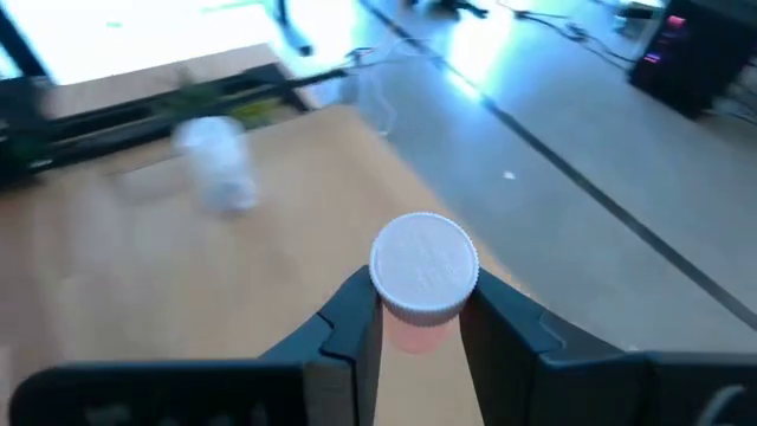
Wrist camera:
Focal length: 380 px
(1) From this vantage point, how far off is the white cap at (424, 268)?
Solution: 8.9 centimeters
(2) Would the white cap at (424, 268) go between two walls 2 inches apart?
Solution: yes
